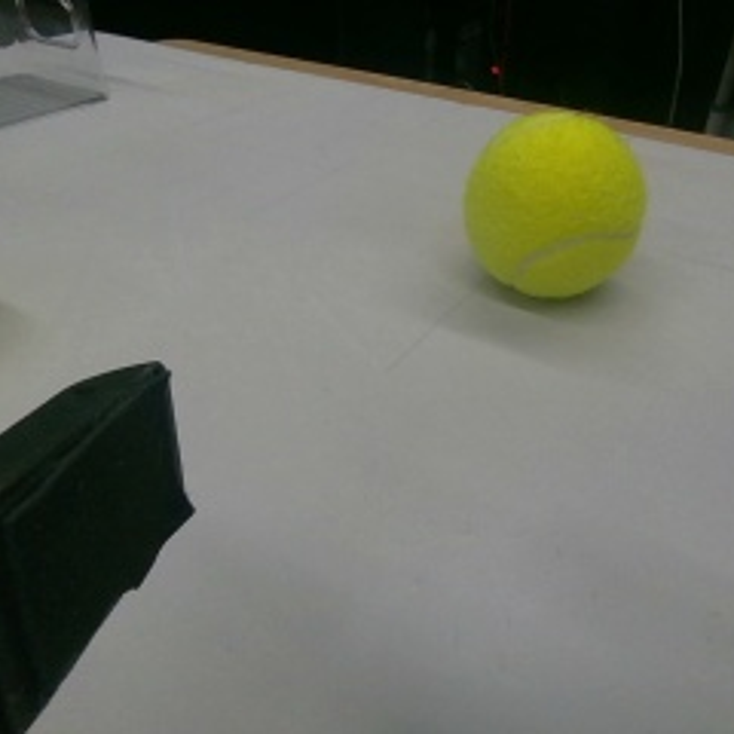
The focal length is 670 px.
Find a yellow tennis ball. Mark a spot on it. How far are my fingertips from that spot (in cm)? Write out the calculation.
Where the fingertips would meet: at (501, 405), depth ~ 11.2 cm
Yellow tennis ball: at (555, 200), depth ~ 21.7 cm
Ahead = object depth - fingertip depth = 21.7 - 11.2 = 10.5 cm
Right of the fingertips ~ 2.6 cm
Down from the fingertips ~ -6.1 cm
Distance = sqrt(ahead**2 + right**2 + down**2) = sqrt(10.5**2 + 2.6**2 + (-6.1)**2) = 12.4 cm
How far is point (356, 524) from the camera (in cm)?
17.0
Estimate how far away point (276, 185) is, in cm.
33.8
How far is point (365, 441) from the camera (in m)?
0.193
